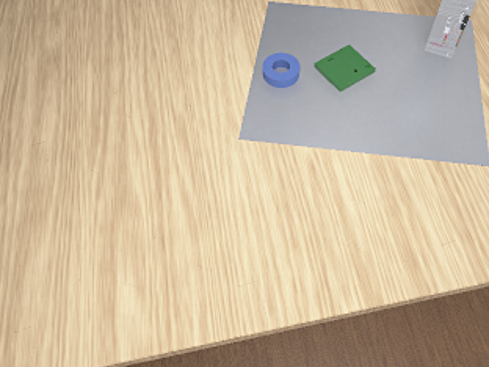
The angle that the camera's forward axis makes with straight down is 29°.
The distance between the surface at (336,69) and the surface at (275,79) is 11.5 centimeters.
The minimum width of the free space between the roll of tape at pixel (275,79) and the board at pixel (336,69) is 3.0 centimeters.
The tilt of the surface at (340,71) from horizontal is 0°.
